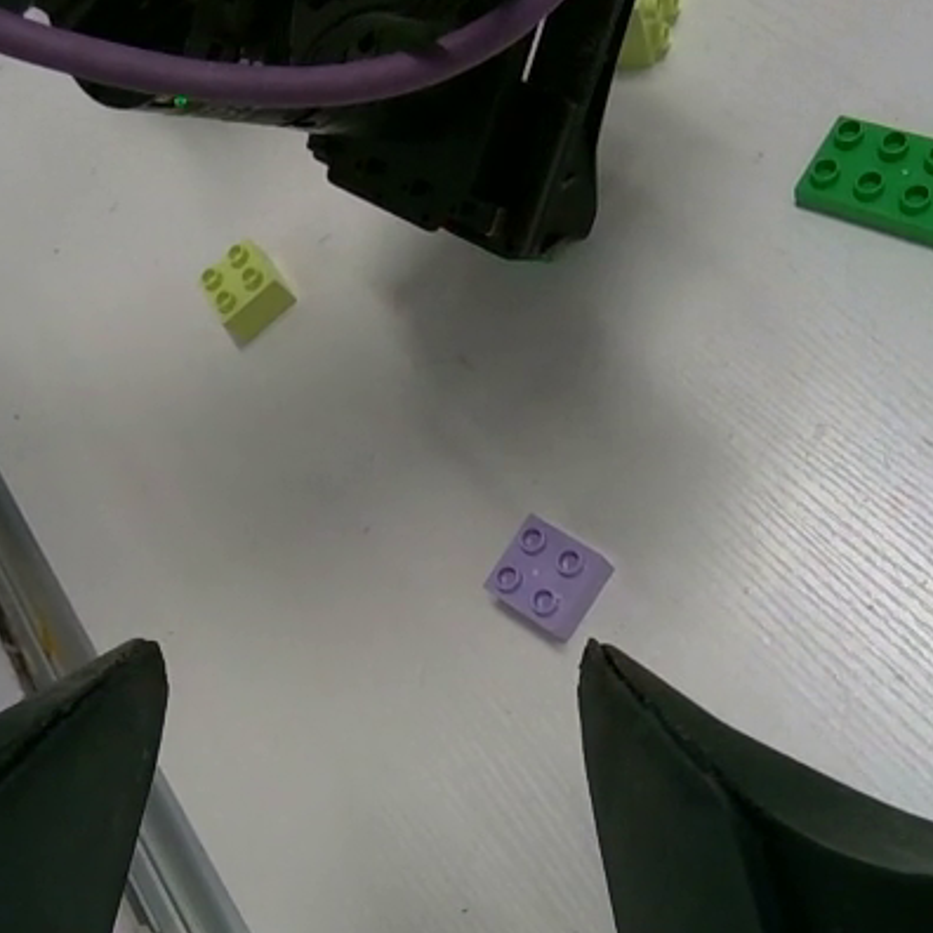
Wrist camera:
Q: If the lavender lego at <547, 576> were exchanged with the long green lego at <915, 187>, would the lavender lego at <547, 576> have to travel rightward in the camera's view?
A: Yes
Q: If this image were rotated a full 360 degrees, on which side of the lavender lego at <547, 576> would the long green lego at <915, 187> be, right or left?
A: Right
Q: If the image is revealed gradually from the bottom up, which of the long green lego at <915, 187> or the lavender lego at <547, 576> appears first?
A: The lavender lego
